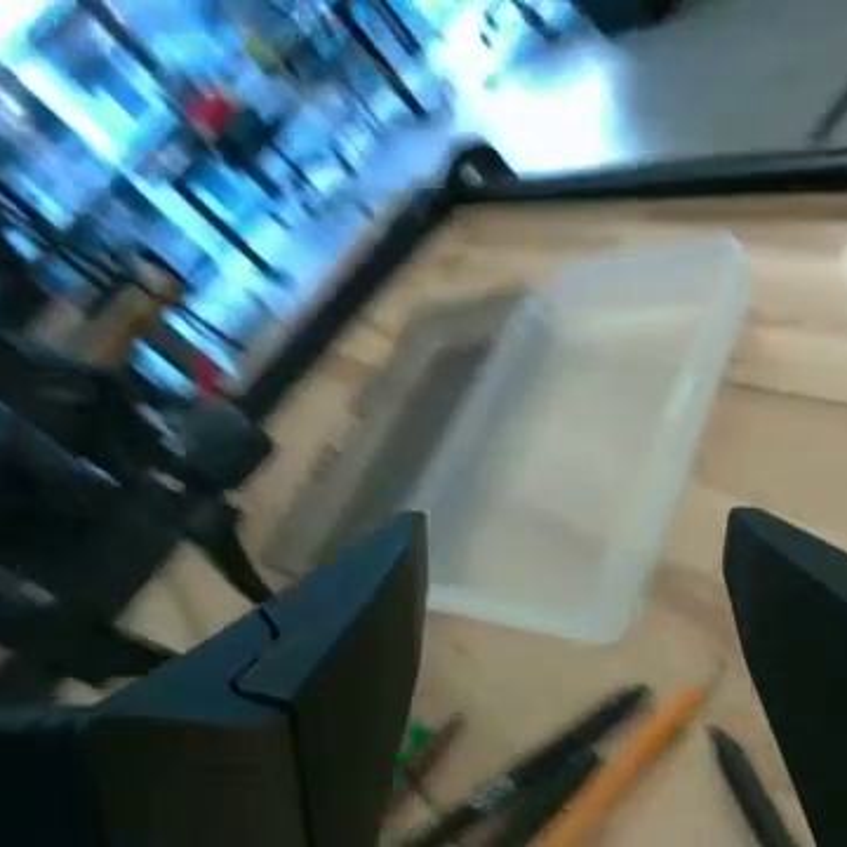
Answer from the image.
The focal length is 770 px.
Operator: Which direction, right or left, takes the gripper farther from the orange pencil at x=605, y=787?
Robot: left
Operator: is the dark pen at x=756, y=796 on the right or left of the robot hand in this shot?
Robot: right
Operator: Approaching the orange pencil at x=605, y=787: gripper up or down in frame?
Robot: down
